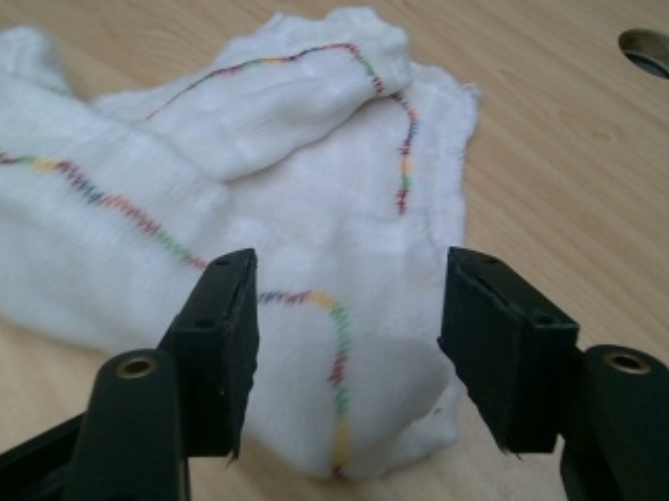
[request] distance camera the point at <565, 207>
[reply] Approx. 8.1in
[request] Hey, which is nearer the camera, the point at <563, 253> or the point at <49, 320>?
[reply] The point at <49, 320>
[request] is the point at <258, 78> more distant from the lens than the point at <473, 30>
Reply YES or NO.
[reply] NO
